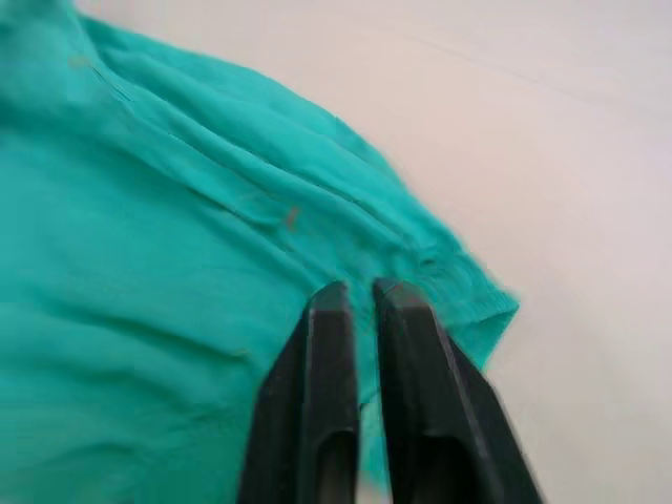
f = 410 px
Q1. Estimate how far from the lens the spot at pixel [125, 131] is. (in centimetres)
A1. About 16.2 centimetres.

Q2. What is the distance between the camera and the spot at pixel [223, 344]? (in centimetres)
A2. About 12.1 centimetres.

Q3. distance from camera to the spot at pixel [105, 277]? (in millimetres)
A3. About 136 millimetres.

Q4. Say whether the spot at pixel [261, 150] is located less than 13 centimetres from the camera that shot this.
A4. No.

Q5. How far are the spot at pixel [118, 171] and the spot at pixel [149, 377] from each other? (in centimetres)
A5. About 8.8 centimetres.

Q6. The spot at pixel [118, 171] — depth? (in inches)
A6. About 6.3 inches.

